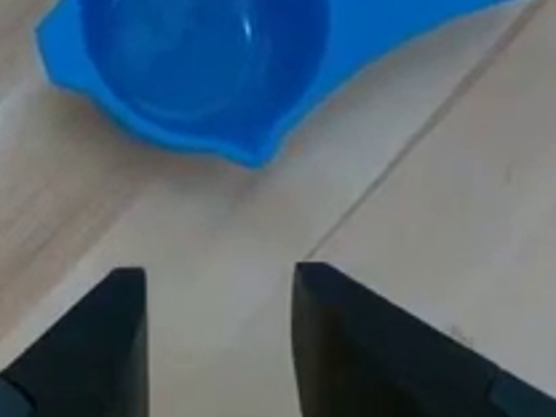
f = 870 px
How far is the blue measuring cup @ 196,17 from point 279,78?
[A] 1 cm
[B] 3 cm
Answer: B
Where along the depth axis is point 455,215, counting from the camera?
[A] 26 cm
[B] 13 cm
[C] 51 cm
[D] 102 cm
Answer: A
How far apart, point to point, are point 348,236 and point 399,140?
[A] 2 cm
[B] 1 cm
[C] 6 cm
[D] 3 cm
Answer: D
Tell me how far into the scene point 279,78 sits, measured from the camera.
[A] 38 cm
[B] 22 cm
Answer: B
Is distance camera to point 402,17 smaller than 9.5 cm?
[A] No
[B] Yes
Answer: A
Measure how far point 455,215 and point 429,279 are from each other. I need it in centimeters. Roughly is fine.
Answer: 2 cm
